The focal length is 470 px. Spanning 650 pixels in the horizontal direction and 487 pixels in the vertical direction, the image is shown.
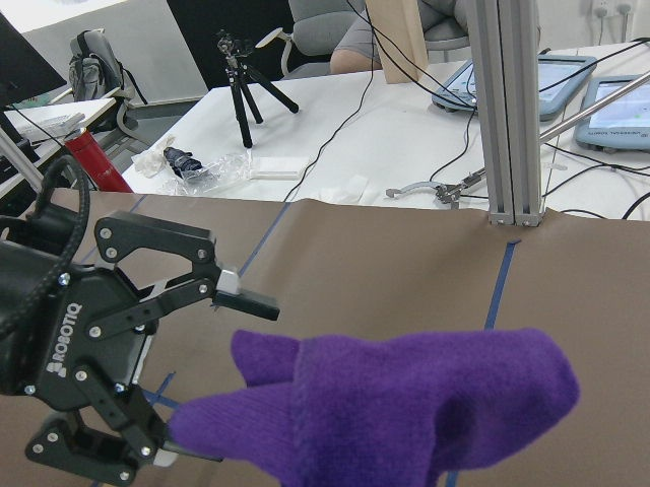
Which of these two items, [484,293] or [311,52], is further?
[311,52]

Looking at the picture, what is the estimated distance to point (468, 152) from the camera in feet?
3.184

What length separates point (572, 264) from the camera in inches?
22.61

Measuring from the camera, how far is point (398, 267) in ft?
2.183

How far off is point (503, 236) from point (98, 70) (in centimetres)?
278.7

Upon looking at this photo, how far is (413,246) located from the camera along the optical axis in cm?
68.4

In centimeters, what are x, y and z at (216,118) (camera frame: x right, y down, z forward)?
(-35.0, -39.7, 150.3)

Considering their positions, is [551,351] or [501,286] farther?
[501,286]

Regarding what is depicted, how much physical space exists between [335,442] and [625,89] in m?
0.924

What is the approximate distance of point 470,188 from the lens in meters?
0.882

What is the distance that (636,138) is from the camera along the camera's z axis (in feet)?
2.611

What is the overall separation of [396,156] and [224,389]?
64.4 cm

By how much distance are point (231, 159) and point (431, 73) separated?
0.576 m

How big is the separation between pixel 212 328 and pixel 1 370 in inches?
17.70

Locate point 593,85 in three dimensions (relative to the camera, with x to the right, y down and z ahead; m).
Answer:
(0.544, -0.319, 0.954)

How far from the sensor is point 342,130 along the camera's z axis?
119.7cm

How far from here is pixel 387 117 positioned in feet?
3.857

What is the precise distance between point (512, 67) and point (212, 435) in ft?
1.529

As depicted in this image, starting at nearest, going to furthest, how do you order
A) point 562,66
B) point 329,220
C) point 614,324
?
point 614,324
point 329,220
point 562,66

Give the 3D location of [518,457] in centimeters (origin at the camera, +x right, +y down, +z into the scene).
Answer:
(18.3, 20.5, 44.5)

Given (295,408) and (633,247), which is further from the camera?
(633,247)

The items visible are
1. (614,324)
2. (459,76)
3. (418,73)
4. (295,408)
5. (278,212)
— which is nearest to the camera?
(295,408)

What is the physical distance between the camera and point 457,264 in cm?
63.3
